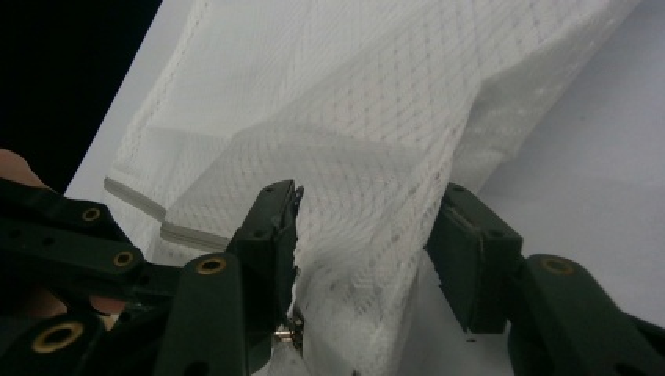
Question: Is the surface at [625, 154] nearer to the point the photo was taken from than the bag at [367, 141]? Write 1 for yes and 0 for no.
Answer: 1

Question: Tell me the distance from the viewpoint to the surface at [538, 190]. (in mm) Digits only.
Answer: 117

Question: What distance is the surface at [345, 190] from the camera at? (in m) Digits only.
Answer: 0.15

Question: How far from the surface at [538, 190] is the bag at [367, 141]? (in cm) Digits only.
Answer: 7

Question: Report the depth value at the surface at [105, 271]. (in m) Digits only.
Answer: 0.10

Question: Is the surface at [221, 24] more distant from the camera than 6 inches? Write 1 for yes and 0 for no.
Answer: 1

